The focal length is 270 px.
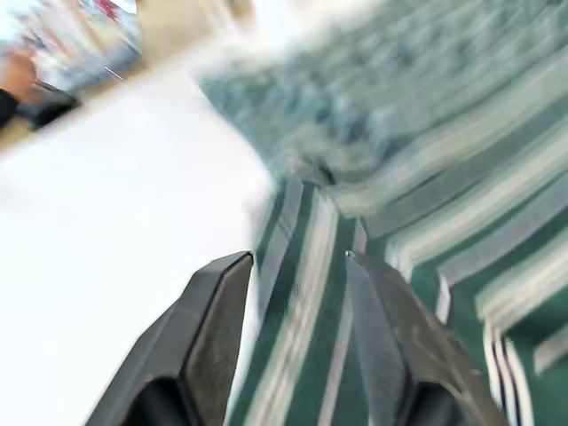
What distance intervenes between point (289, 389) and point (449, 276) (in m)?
0.10

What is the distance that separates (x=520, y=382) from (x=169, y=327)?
13.6 cm

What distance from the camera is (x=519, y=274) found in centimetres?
13.0

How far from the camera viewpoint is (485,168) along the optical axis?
6.52 inches

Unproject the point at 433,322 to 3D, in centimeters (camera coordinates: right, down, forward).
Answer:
(3.3, 2.1, 6.2)

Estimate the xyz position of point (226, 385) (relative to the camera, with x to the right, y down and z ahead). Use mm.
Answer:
(-16, 40, 70)

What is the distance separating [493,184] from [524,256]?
48mm

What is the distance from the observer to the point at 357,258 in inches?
3.29

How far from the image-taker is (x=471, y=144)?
17.7 centimetres

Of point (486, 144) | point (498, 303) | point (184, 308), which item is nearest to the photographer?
point (184, 308)

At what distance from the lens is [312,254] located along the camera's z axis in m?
0.15

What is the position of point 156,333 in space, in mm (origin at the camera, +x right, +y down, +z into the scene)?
(-30, 23, 60)

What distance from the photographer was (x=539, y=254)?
13.2cm

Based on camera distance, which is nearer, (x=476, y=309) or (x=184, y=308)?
(x=184, y=308)

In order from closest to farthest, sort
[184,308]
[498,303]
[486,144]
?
[184,308] < [498,303] < [486,144]

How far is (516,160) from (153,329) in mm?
207

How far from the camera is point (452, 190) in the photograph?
0.538 feet

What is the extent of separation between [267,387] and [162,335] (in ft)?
0.25

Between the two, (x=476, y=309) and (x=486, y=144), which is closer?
(x=476, y=309)

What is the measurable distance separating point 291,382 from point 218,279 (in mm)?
72

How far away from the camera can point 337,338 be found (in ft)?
0.41

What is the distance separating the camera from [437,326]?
61mm

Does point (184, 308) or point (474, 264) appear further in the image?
point (474, 264)
